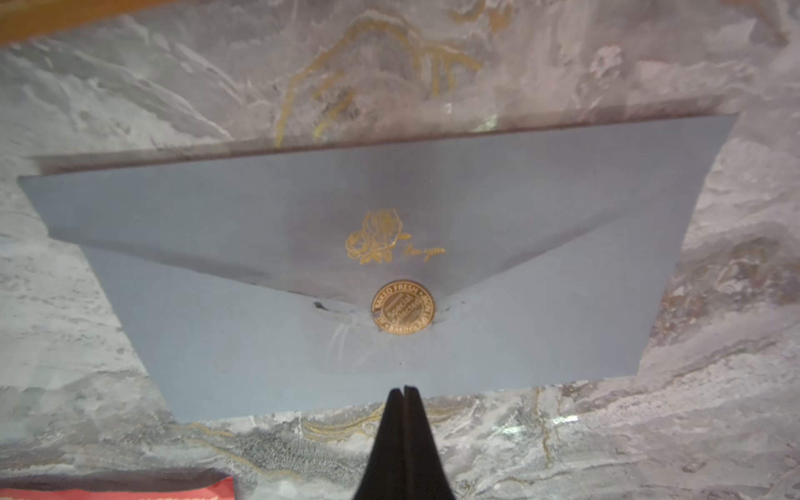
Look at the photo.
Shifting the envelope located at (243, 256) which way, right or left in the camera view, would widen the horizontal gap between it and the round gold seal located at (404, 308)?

left

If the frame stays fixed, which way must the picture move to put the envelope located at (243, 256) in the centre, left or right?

right

